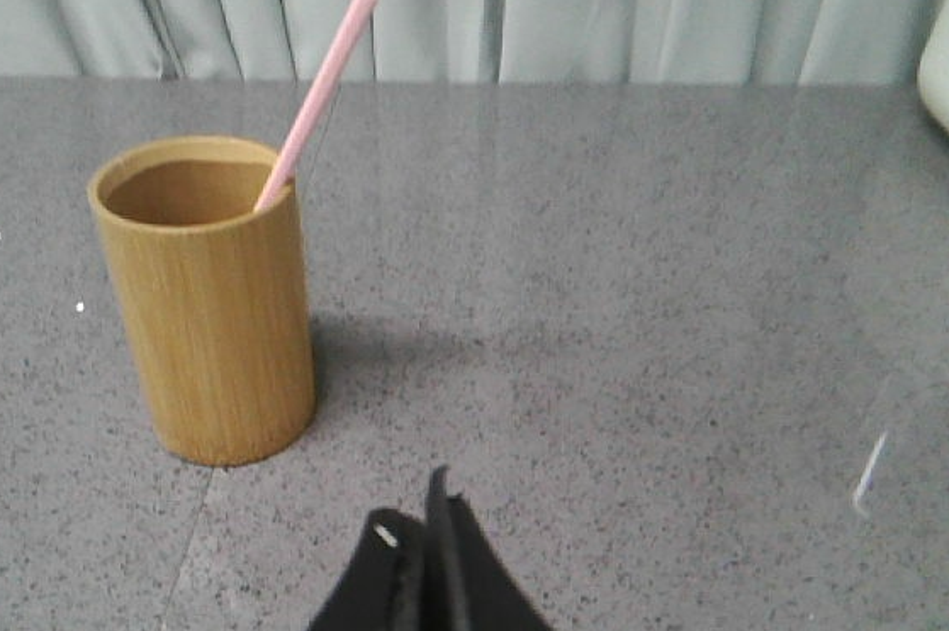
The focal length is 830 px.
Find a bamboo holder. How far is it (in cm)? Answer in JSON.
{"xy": [204, 270], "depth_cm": 32.3}
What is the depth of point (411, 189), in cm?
59.4
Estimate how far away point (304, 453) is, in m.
0.399
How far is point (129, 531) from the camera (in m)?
0.365
